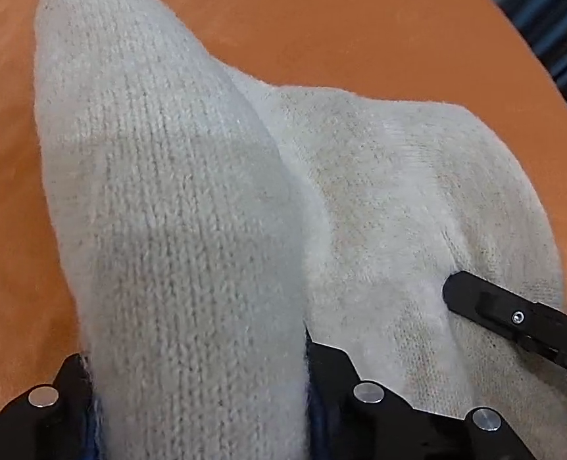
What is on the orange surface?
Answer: pale knit fabric
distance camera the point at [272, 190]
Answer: 10.2 cm
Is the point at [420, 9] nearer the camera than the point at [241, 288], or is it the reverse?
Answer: the point at [241, 288]
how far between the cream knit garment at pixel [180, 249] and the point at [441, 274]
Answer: 12.6 cm
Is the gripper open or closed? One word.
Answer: open
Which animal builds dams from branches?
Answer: the beaver
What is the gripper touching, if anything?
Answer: light-coloured knit fabric
